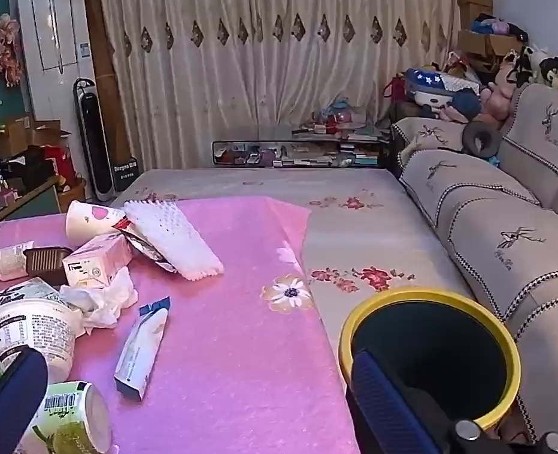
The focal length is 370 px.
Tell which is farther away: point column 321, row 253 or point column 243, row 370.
Point column 321, row 253.

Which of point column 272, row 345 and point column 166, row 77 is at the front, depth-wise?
Point column 272, row 345.

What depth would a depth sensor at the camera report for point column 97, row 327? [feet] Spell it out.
One foot.

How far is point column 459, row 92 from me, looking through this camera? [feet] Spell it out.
Seven feet.

